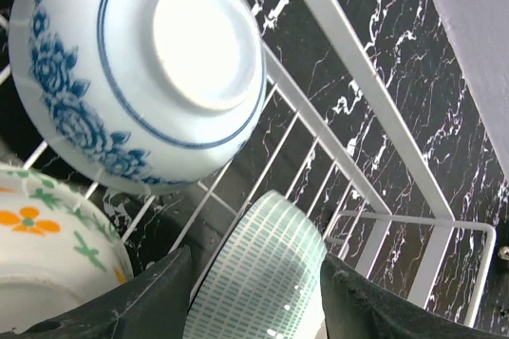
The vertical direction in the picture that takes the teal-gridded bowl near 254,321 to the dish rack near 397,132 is up.
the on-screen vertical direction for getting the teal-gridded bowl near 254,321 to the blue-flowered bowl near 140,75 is up
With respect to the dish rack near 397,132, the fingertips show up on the left side of the frame.
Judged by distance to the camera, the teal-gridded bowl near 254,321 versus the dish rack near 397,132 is closer.
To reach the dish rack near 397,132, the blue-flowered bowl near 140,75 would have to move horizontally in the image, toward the right.
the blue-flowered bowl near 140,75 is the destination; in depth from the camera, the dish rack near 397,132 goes closer
